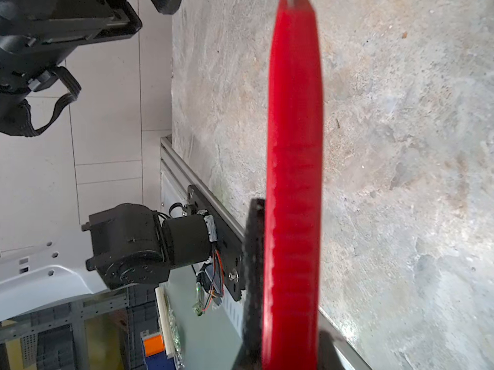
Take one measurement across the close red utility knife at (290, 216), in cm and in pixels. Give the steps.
True span ≈ 1.1 cm
Edge pixels: (265, 216), (320, 217)
Span in the image = √((320 - 265)² + (217 - 216)²) = 55 px
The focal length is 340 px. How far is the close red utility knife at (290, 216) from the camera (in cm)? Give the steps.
Distance from the camera = focal length × true span / span in the image = 340 × 1.1 / 55 = 6.8 cm
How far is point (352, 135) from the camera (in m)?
0.240
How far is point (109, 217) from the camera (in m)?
0.397
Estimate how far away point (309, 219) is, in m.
0.069
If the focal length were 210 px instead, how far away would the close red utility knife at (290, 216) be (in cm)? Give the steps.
Distance from the camera = focal length × true span / span in the image = 210 × 1.1 / 55 = 4.2 cm
